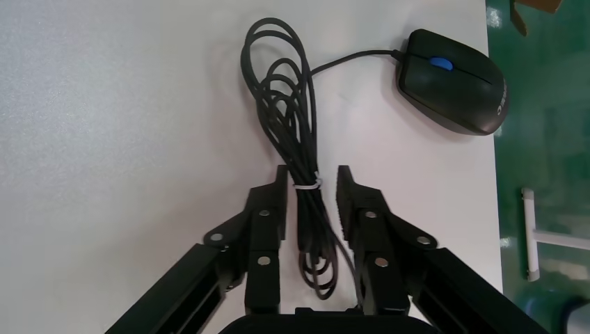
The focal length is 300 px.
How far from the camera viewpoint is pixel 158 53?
171mm

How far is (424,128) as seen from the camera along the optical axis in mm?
243

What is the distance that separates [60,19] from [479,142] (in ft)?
1.007

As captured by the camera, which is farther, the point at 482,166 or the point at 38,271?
the point at 482,166

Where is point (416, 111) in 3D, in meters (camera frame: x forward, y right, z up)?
(0.241, 0.095, 0.047)

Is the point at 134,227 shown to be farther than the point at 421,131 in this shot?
No

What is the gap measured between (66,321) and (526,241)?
1506mm

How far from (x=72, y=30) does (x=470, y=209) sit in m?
0.304

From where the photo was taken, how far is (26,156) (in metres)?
0.149

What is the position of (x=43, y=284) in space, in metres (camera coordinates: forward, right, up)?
(0.151, -0.128, -0.058)

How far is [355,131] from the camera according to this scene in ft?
0.718

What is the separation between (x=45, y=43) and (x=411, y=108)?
0.235m

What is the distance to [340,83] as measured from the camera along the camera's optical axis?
214 millimetres

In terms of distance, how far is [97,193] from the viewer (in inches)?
6.29

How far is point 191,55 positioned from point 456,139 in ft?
0.702

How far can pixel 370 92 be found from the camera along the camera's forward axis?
0.734 ft

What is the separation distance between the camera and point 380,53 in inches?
8.71

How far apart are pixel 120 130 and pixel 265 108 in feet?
0.262

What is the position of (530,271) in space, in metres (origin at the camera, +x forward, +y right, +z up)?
(1.211, 0.942, -0.406)

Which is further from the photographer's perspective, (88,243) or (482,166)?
(482,166)

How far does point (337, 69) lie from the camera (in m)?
0.214
